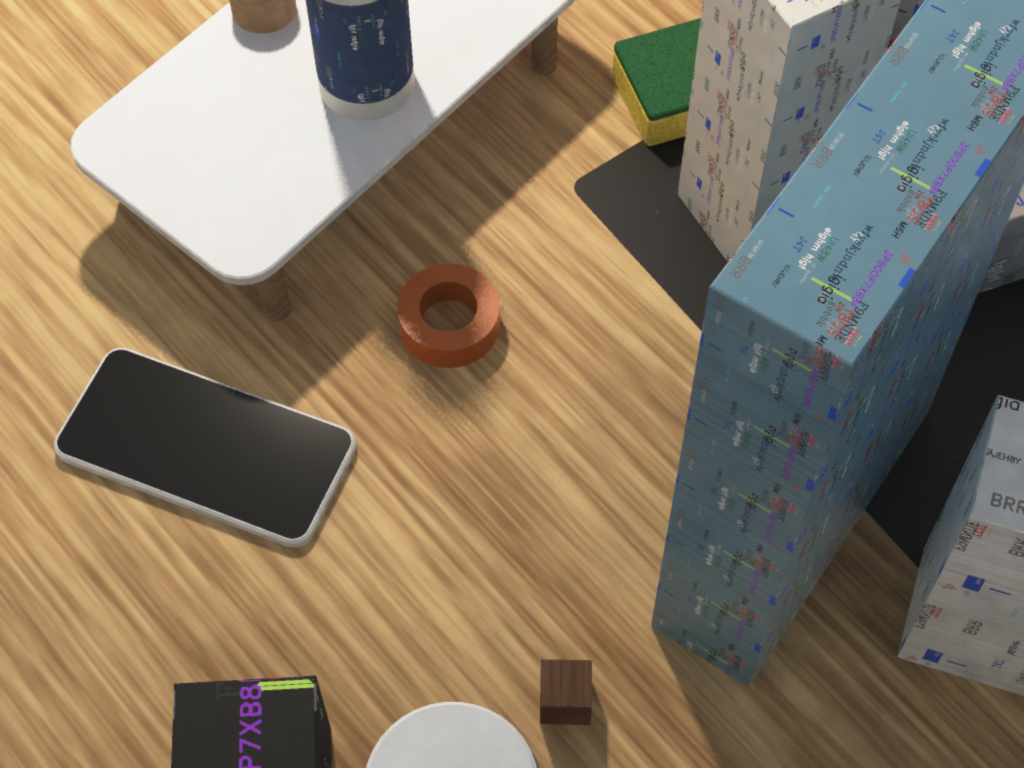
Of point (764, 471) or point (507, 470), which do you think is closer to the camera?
point (764, 471)

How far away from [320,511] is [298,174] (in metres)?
0.183

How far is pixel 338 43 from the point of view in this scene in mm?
924

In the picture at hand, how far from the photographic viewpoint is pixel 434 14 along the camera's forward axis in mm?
1016

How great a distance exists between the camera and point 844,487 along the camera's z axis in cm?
78.9

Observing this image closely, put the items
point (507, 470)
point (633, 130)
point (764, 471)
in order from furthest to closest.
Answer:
point (633, 130) > point (507, 470) > point (764, 471)

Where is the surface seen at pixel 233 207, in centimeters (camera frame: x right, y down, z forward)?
(-14.9, -9.4, 95.0)

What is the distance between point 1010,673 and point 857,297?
32.2 centimetres

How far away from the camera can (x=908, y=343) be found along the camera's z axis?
71.6 cm

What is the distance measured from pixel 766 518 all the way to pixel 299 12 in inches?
17.73

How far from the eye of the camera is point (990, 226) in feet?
2.472

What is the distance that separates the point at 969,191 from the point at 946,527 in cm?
23.9

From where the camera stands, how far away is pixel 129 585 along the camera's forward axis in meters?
0.915

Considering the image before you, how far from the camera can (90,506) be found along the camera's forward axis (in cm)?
93.7

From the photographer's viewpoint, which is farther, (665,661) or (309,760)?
(665,661)

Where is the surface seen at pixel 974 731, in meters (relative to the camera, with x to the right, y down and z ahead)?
(0.227, 0.171, 0.875)

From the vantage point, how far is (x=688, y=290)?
1.002m
